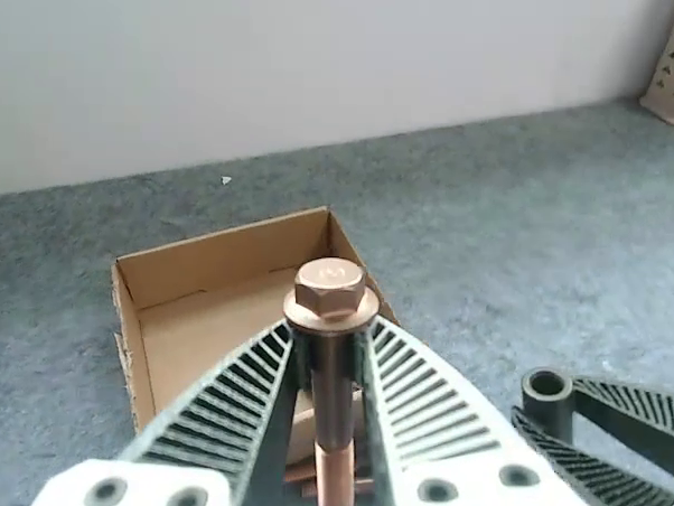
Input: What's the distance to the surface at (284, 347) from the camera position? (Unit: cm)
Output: Roughly 11.3 centimetres from the viewpoint.
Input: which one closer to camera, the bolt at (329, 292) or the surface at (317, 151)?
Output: The closer one is the bolt at (329, 292).
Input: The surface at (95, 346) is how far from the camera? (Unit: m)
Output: It's roughly 0.348 metres from the lens.
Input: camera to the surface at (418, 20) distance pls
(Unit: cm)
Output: 45.6 centimetres, roughly.
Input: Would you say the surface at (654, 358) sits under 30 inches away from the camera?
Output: Yep
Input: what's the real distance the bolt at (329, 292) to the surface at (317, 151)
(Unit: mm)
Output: That's roughly 423 millimetres.
